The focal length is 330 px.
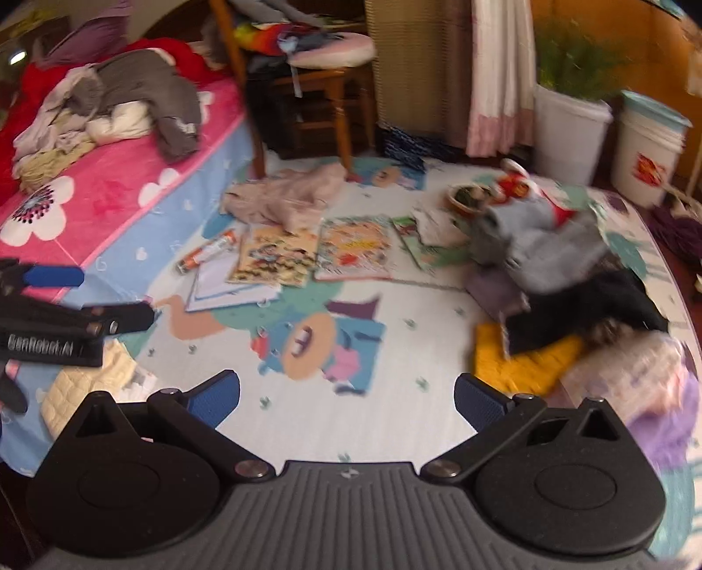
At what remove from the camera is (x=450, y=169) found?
3.772 ft

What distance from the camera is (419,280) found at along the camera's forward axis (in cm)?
76.3

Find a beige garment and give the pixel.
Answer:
(285, 197)

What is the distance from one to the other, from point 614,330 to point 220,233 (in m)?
1.047

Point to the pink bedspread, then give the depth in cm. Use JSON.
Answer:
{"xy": [114, 197], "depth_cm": 64.6}

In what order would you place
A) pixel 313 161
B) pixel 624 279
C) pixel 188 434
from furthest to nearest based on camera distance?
pixel 313 161
pixel 624 279
pixel 188 434

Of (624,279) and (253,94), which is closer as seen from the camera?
(624,279)

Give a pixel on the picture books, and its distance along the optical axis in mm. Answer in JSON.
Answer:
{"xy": [354, 249], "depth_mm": 856}

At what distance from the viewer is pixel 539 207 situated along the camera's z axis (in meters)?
0.588

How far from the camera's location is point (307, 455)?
0.516m

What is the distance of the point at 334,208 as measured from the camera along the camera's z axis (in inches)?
40.64

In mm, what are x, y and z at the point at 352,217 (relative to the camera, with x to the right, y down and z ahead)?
(10, -245, 964)

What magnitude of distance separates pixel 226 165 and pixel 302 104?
14.98 inches

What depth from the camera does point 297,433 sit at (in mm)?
547

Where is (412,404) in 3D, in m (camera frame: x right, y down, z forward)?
(0.114, 0.191, 0.561)

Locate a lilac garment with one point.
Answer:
(671,421)

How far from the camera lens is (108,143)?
1.980 feet

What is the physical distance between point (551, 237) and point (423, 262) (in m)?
0.333

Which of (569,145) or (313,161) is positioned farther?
(313,161)

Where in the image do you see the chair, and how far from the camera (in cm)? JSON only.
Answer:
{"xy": [341, 121], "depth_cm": 99.1}

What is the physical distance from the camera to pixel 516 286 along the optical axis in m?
0.607

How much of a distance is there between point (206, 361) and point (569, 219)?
88.6 cm
